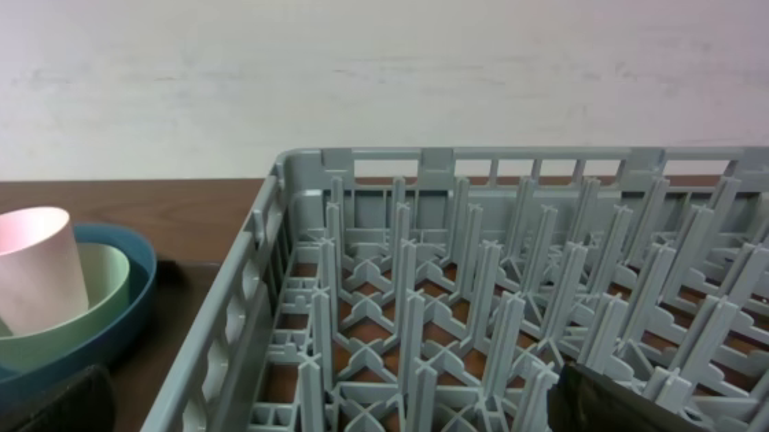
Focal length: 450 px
fingertip-to-cup at (17, 255) lateral offset: 20.5 centimetres left
gripper lateral delta to the grey rack at (541, 262): 17.0 centimetres right
the cup at (17, 255) depth: 29.2 centimetres
